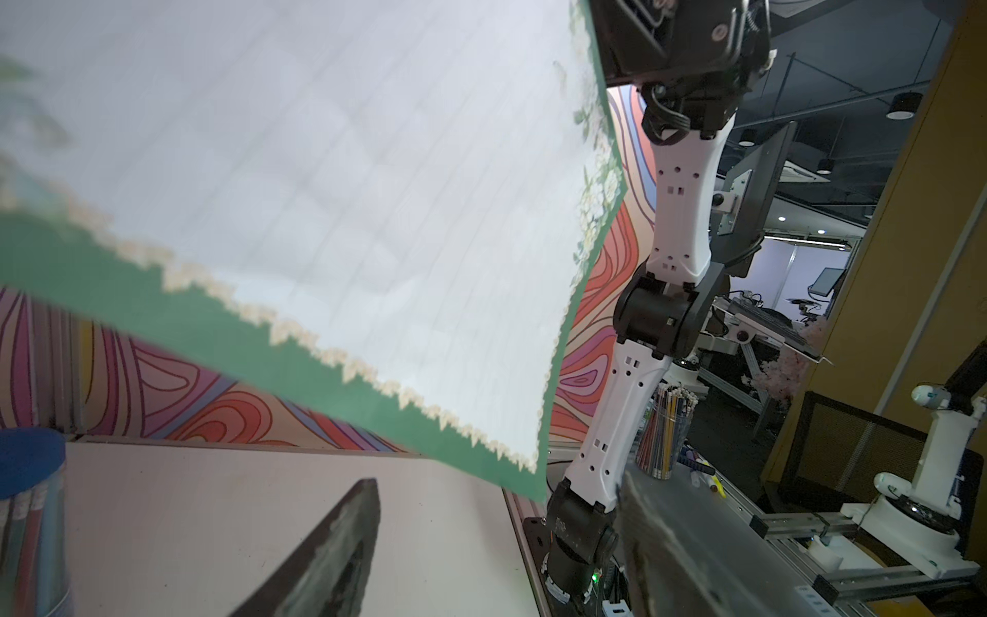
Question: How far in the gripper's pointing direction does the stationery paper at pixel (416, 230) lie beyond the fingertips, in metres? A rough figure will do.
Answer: The stationery paper at pixel (416, 230) is 0.02 meters ahead.

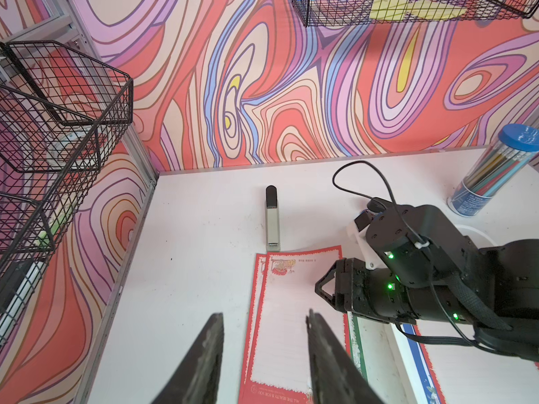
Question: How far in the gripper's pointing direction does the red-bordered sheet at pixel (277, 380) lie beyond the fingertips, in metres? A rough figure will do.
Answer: The red-bordered sheet at pixel (277, 380) is 0.14 meters ahead.

